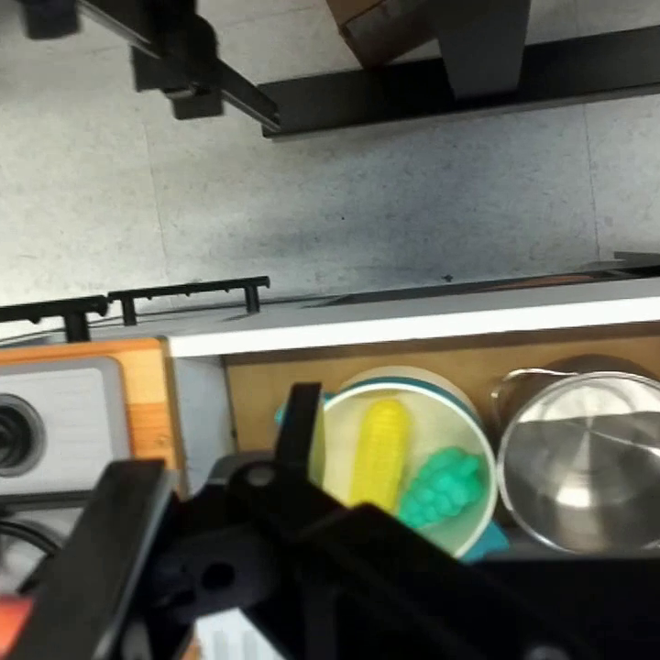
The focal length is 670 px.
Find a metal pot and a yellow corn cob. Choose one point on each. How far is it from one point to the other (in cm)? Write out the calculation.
Metal pot: at (604, 493), depth ≈ 42.8 cm
Yellow corn cob: at (384, 436), depth ≈ 43.2 cm
Gap across the image ≈ 14.5 cm
Depth gap = 43.2 − 42.8 = 0.4 cm
Total distance = √(gap across the image² + depth gap²) = √(14.5² + 0.4²) = 14.5 cm
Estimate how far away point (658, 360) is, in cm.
42.9
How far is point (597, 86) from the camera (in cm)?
83.7
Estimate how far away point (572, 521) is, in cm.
42.4
